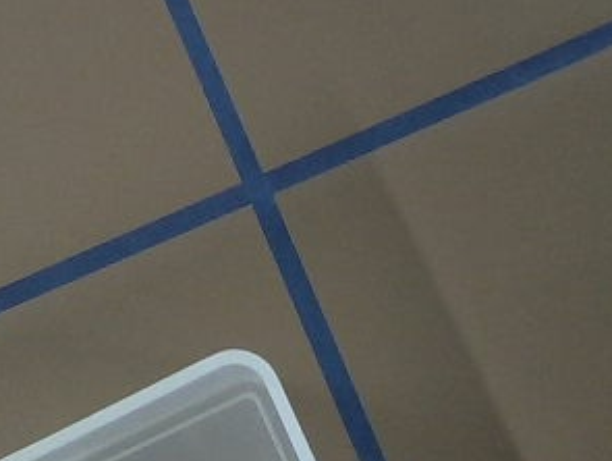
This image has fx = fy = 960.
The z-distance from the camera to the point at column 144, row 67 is 41.6 cm.
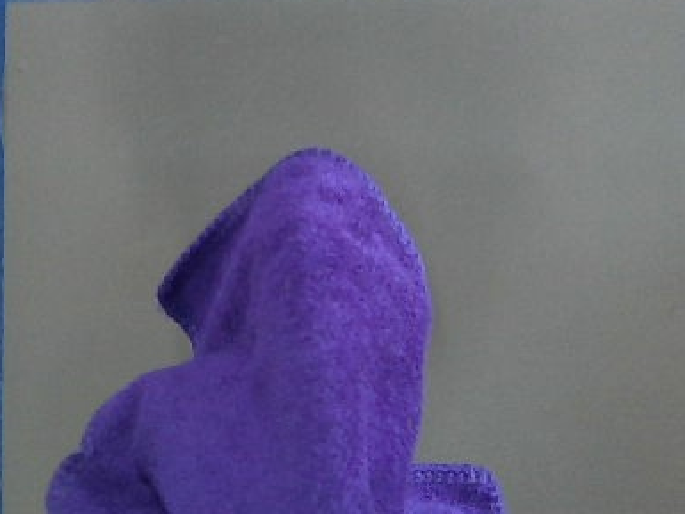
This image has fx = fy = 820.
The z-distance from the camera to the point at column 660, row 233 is 38.0 cm.
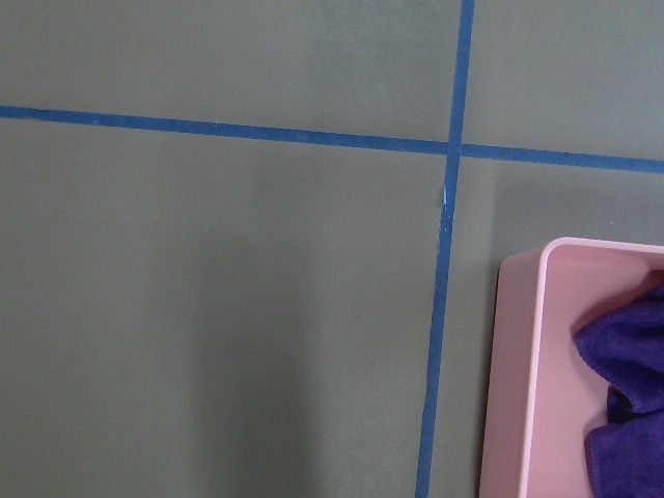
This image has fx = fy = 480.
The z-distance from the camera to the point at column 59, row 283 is 38.6 cm.
